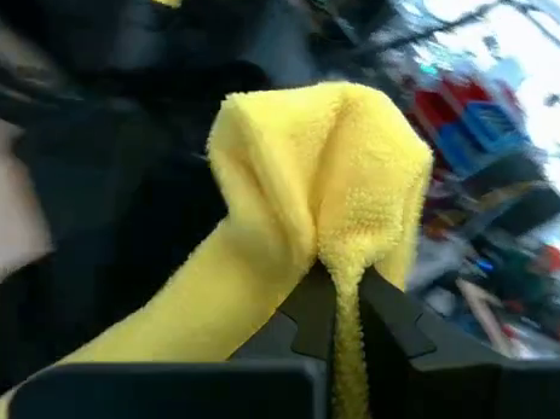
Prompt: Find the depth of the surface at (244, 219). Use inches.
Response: 4.1 inches.

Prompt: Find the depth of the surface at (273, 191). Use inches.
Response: 4.0 inches.

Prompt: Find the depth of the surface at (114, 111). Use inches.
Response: 7.5 inches.

